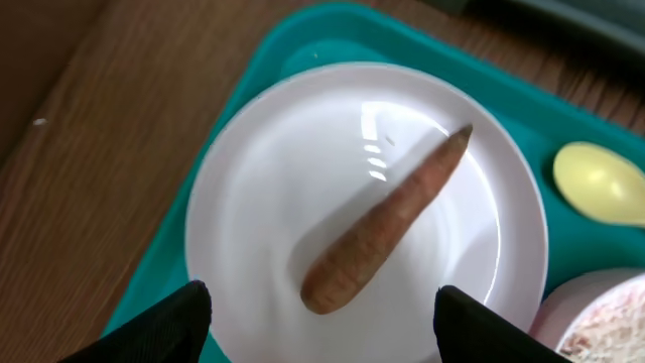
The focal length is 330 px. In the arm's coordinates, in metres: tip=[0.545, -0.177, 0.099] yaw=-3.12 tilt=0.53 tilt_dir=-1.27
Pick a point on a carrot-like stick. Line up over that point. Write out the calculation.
Carrot-like stick: at (350, 261)
Going straight down, the gripper lands at: (342, 257)
Error right in the picture ≈ 0.003 m
Error up in the picture ≈ -0.002 m
Picture right, in the arm's axes = (cos(yaw), sin(yaw)) = (cos(-3.12), sin(-3.12)) = (-1.000, -0.022)
Picture up, in the arm's axes = (-sin(yaw), cos(yaw)) = (0.022, -1.000)
Move = error right × picture right + error up × picture up = 0.003 × (-1.000, -0.022) + (-0.002) × (0.022, -1.000) = (-0.003, 0.002) m
Target = tip + move = (0.545, -0.177) + (-0.003, 0.002) = (0.542, -0.175) m
Length of the move = √((-0.003)² + 0.002²) = 0.004 m
Lined up already (within 0.02 m)? 0.004 < 0.02, so yes
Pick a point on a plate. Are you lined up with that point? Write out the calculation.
Plate: at (324, 142)
Going straight down, the gripper lands at: (342, 257)
Error right in the picture ≈ -0.014 m
Error up in the picture ≈ 0.061 m
Picture right, in the arm's axes = (cos(yaw), sin(yaw)) = (cos(-3.12), sin(-3.12)) = (-1.000, -0.022)
Picture up, in the arm's axes = (-sin(yaw), cos(yaw)) = (0.022, -1.000)
Move = error right × picture right + error up × picture up = -0.014 × (-1.000, -0.022) + 0.061 × (0.022, -1.000) = (0.015, -0.061) m
Target = tip + move = (0.545, -0.177) + (0.015, -0.061) = (0.560, -0.238) m
Length of the move = √(0.015² + (-0.061)²) = 0.063 m
Lined up (within 0.02 m)? 0.063 ≥ 0.02, so no
